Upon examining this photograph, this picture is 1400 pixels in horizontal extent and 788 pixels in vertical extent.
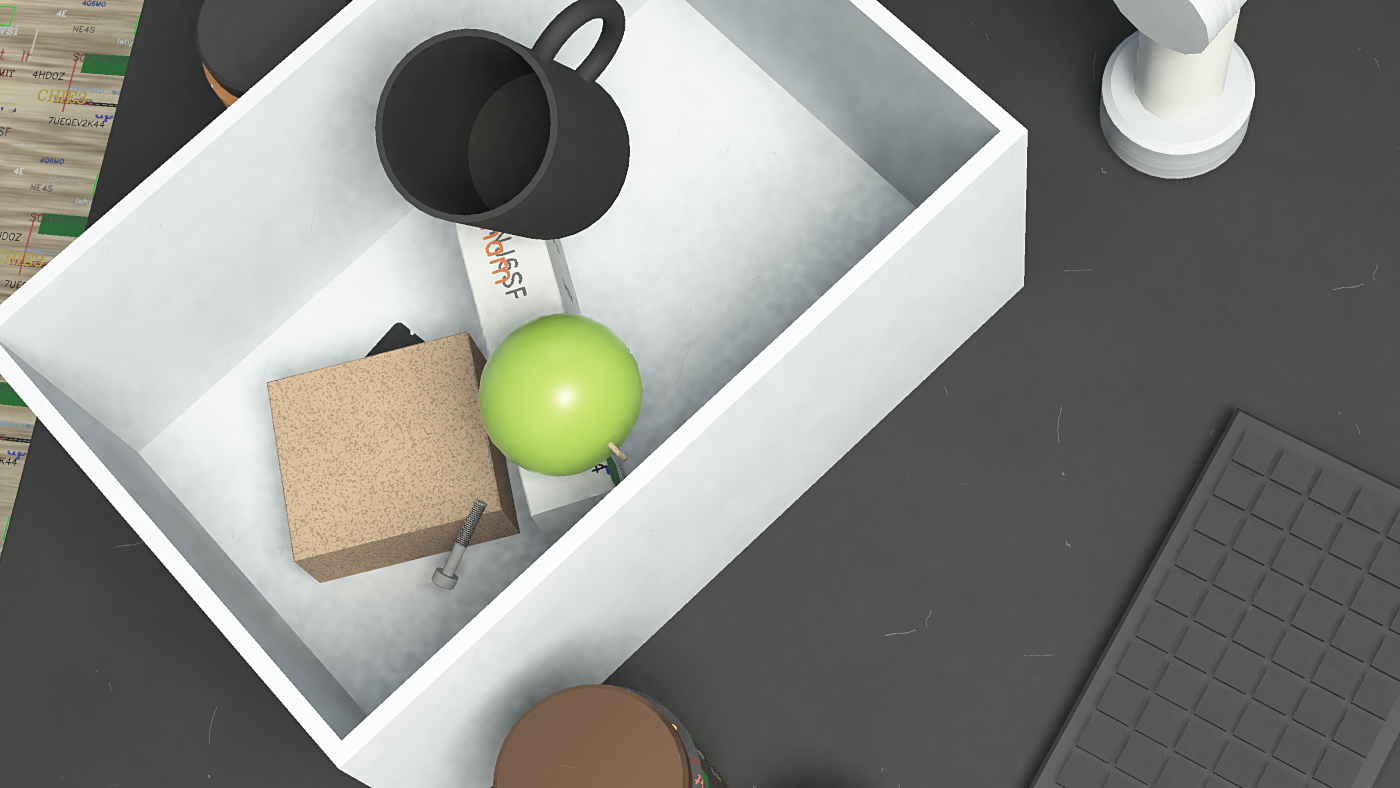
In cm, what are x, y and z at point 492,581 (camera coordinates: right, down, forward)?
(-10.0, 9.0, 102.3)

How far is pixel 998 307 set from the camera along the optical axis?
103.5cm

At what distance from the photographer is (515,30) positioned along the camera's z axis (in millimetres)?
1045

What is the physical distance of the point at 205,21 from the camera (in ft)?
3.354

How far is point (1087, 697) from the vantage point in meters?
0.956

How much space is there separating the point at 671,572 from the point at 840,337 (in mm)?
141

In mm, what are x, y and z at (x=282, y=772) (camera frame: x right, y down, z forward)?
(-198, 179, 1009)

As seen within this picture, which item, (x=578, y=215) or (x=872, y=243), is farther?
(x=872, y=243)

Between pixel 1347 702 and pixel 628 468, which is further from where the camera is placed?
pixel 628 468

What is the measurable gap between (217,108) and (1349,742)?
2.145 feet

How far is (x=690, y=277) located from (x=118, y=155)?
0.321 metres

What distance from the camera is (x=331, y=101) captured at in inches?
38.39

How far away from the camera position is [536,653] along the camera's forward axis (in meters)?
0.903

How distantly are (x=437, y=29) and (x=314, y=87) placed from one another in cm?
7.1

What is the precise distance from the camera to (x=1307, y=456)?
979 millimetres

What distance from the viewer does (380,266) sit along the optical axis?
1087mm

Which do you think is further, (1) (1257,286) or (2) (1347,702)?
(1) (1257,286)
